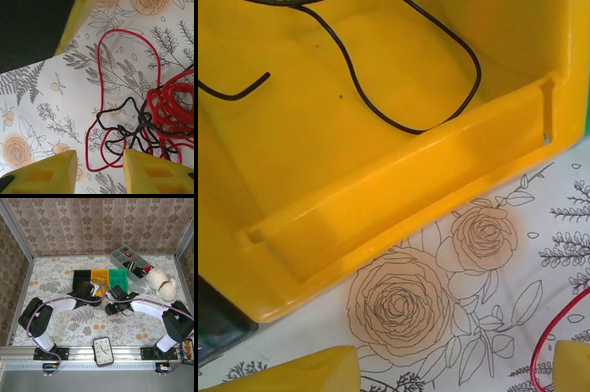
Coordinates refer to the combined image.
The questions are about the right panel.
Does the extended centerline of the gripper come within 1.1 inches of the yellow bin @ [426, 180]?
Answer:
no
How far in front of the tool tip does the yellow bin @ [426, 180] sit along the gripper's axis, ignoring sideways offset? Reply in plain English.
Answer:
Approximately 1.3 inches.
